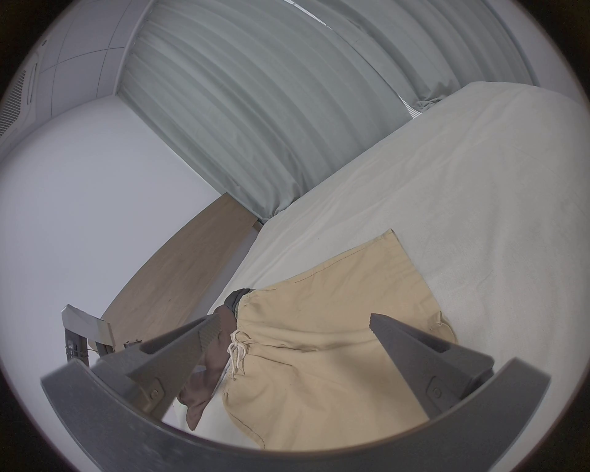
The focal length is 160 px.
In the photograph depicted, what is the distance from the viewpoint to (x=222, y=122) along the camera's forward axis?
0.990m

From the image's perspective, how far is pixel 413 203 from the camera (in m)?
0.299

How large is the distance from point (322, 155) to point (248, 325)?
1.071 meters

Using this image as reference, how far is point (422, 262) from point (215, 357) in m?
0.564

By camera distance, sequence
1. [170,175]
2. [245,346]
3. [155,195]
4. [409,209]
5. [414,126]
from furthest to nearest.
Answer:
[170,175]
[155,195]
[414,126]
[245,346]
[409,209]

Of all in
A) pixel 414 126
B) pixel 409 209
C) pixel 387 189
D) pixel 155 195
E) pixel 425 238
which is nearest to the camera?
pixel 425 238

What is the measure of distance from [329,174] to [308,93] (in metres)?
0.556

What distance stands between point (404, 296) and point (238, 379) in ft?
1.274

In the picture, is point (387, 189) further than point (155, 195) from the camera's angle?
No

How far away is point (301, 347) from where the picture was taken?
262 mm

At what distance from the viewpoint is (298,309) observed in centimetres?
34.6

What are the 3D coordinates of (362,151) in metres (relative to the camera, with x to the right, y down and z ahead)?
(0.447, -0.558, 0.925)

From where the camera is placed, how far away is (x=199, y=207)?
121.1 cm

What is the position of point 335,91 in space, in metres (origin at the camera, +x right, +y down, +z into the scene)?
(0.241, -0.854, 0.720)

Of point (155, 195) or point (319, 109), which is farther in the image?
point (155, 195)

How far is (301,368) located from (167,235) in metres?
1.167

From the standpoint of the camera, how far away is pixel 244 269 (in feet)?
2.910

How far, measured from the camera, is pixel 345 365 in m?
0.180

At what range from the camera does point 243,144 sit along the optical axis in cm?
108.2

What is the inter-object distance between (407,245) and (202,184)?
159.2cm

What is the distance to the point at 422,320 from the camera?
0.151m

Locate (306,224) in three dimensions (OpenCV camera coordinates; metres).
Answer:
(0.051, -0.051, 0.696)

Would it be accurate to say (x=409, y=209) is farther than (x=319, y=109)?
No
